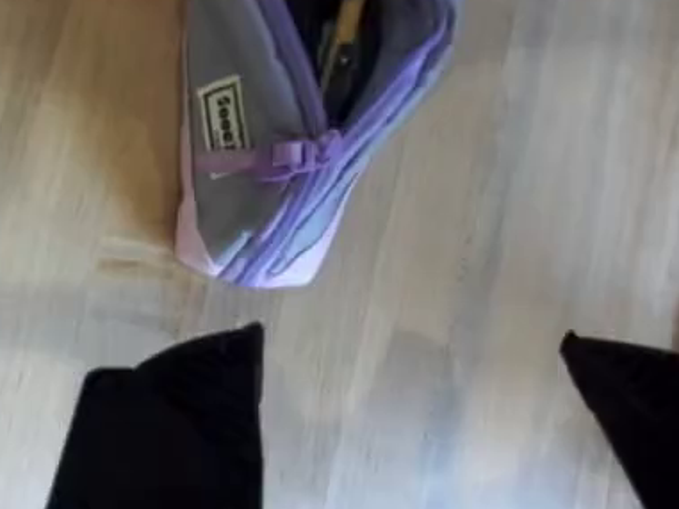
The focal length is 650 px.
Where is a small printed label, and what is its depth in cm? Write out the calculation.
Location: (223, 104)
Opposite edges: (218, 81), (227, 150)
Apparent size = √((227 − 218)² + (150 − 81)²) = 70 px
Physical size ≈ 2.9 cm
Distance = focal length × physical size / apparent size = 650 × 2.9 / 70 = 26.9 cm
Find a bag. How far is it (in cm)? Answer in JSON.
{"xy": [278, 152], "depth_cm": 25.3}
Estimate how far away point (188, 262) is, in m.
0.322
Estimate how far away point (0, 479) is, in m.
0.303
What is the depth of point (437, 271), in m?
0.348
